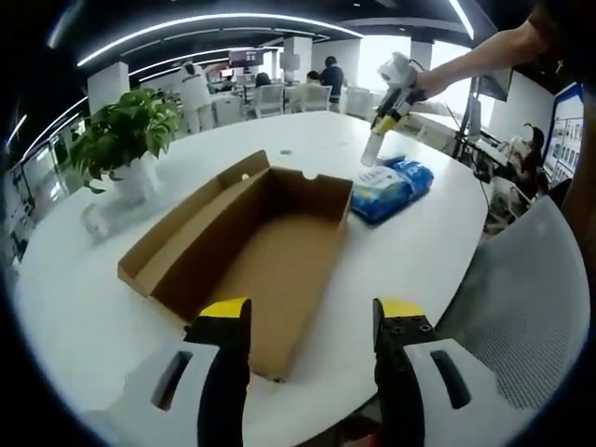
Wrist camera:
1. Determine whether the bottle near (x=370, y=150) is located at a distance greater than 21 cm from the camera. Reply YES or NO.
YES
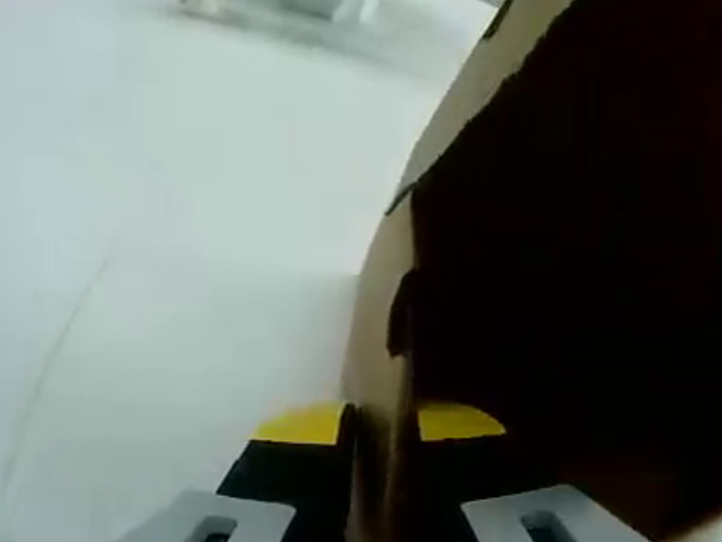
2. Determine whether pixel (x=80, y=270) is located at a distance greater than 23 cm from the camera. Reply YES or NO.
NO
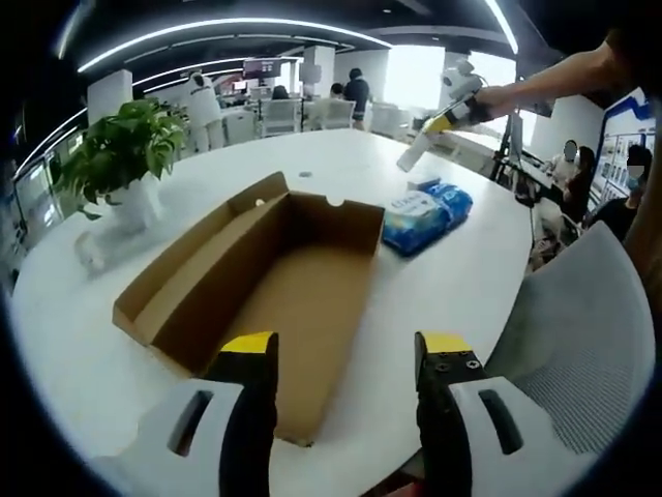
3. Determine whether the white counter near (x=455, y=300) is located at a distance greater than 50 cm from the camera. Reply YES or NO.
NO
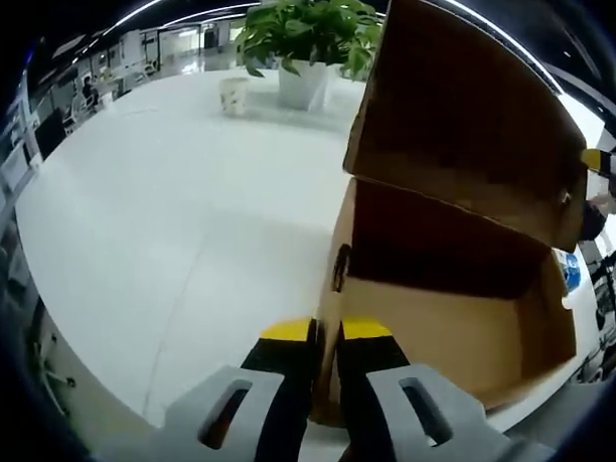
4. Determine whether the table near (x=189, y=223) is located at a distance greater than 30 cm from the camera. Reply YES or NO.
NO
